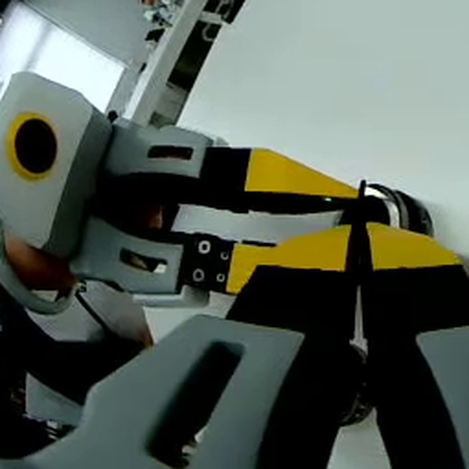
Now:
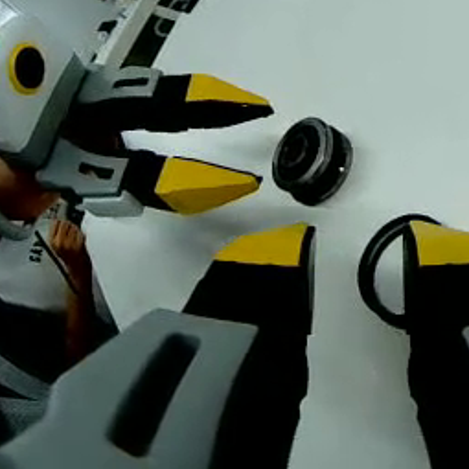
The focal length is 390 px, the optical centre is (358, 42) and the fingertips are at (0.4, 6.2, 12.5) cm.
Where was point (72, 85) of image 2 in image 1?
[95, 153]
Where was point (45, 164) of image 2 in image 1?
[76, 253]
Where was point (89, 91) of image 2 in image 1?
[118, 158]
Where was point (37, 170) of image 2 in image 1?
[68, 260]
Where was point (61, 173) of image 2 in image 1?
[99, 263]
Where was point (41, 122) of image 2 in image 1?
[60, 211]
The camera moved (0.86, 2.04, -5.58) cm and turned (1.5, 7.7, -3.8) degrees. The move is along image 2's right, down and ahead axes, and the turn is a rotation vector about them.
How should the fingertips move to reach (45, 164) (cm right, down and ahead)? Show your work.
Same point in image 1: (76, 253)
Lens distortion: too large to triangulate
Estimated depth ~ 15.5 cm
Right of the camera ~ -17.3 cm
Down from the camera ~ 6.7 cm
Offset = (right, down, depth) - fingertips = (-17.3, 6.7, 15.5) - (0.4, 6.2, 12.5) = (-17.7, 0.5, 3.0) cm
Would closing now pinch that exact spot? no
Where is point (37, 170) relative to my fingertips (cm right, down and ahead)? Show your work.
Same point in image 1: (68, 260)
Lens distortion: too large to triangulate
Estimated depth ~ 15.3 cm
Right of the camera ~ -17.9 cm
Down from the camera ~ 7.1 cm
Offset = (right, down, depth) - fingertips = (-17.9, 7.1, 15.3) - (0.4, 6.2, 12.5) = (-18.3, 0.9, 2.8) cm
Would closing now pinch that exact spot? no
